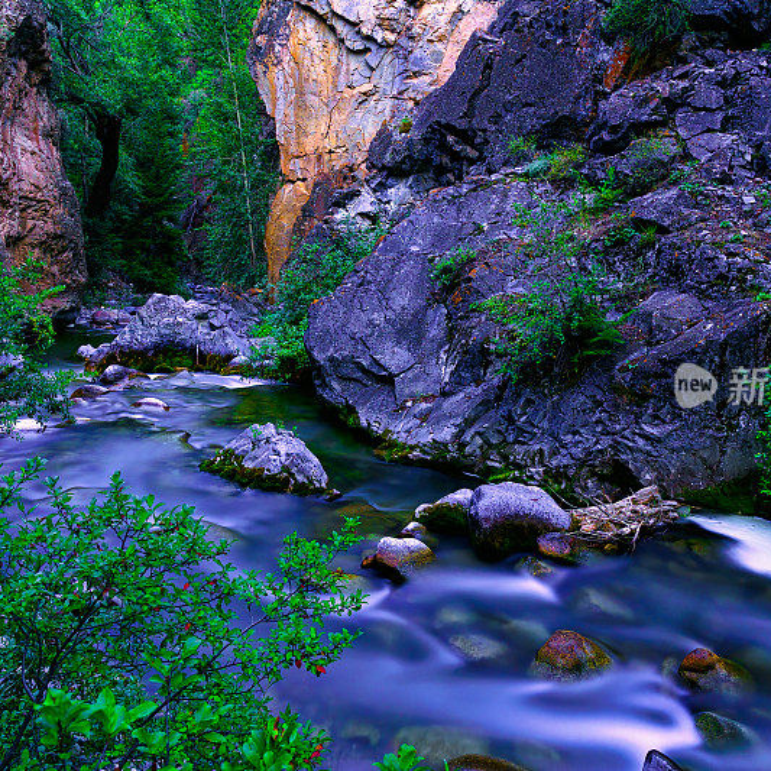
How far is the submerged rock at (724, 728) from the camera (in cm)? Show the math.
Edges: (694, 718), (753, 741)
True span ≈ 39.5 cm
Span in pixels = sqrt((753 - 694)^2 + (741 - 718)^2) = 63 px
Focal length ≈ 550 px
Depth = focal length * true span / span in pixels = 550 * 39.5 / 63 = 344.8 cm
